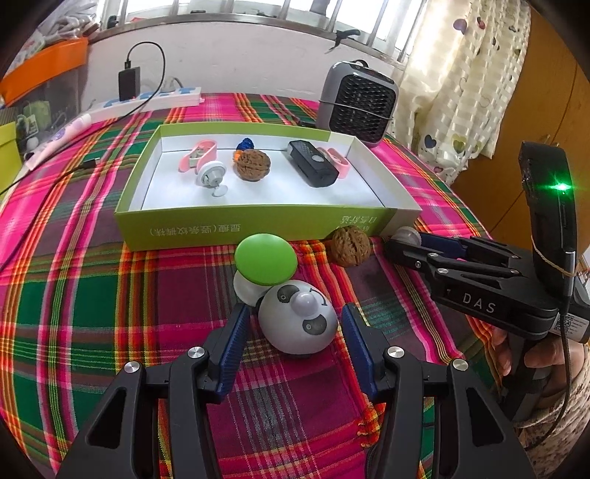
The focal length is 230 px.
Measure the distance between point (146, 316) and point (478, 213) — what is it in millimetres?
1197

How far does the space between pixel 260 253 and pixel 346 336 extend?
0.062 meters

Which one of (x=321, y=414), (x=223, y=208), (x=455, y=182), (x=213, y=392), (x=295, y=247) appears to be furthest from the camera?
(x=455, y=182)

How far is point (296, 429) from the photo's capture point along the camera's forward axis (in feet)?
0.294

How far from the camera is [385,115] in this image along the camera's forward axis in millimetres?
283

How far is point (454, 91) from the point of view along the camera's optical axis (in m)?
0.459

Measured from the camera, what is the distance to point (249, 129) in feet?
0.731

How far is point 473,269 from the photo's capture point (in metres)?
0.108

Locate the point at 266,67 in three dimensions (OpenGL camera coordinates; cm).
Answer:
(-7.4, 47.6, -44.4)

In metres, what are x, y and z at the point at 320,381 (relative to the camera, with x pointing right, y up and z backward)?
(0.014, -0.072, -0.110)

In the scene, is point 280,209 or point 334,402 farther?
point 280,209

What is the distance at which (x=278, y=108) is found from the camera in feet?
1.294

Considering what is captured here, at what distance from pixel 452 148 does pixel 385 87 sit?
60.5cm

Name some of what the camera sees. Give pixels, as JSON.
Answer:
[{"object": "patterned curtain", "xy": [461, 91]}]

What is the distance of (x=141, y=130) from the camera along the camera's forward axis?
240 mm

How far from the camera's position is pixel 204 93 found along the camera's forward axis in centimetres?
40.1

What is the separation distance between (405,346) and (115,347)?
183 mm

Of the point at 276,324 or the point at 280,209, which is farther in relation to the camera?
the point at 280,209
